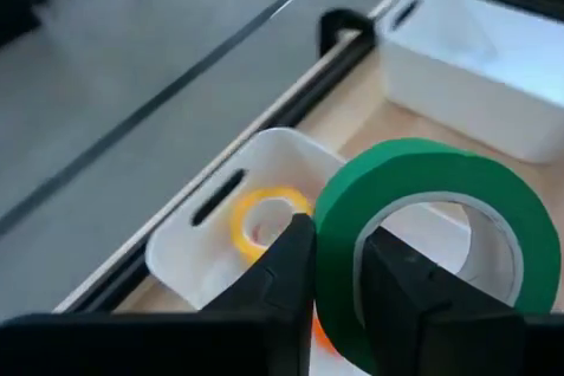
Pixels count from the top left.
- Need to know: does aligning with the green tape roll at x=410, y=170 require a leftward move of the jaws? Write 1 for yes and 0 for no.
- 0
